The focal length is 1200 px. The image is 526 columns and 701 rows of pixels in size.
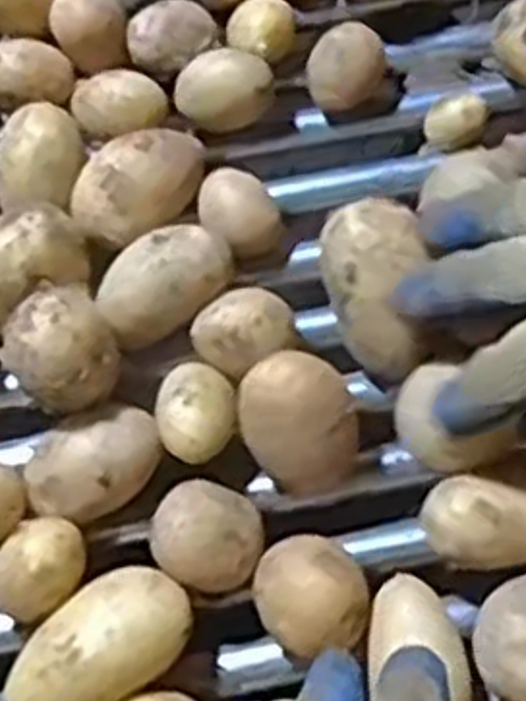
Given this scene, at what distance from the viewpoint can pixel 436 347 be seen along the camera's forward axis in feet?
1.559

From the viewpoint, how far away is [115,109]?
51.3 centimetres

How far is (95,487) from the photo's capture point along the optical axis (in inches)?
18.36

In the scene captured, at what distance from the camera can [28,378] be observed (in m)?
0.454

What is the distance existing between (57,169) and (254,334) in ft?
0.360

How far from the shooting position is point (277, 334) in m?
0.475

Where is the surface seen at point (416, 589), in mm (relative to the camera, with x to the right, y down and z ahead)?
(57, 86, 456)

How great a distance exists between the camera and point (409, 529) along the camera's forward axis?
477 millimetres

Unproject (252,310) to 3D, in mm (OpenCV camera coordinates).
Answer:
(-4, -16, 475)

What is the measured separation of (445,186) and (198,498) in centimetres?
15.6

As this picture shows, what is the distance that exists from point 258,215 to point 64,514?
5.48 inches

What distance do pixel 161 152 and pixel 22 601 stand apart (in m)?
0.182

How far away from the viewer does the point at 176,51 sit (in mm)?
522

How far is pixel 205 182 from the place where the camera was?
50.9 centimetres

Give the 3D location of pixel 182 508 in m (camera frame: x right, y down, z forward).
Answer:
(-0.029, 0.056, 0.455)

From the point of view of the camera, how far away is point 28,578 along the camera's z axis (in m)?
0.451
